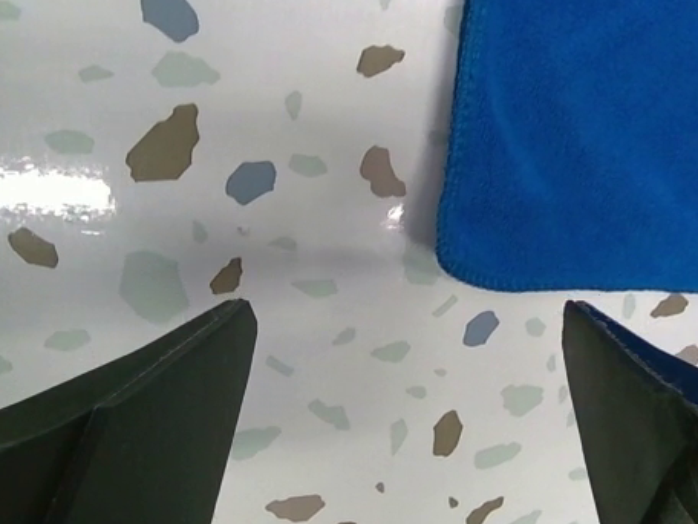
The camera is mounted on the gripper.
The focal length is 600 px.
Would you say the plain royal-blue soft cloth towel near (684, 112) is left or right of the gripper? Format: JSON -> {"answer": "right"}
fingertips to the plain royal-blue soft cloth towel, forward component along the tool axis only? Give it in cm. Format: JSON -> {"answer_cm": 9.5}
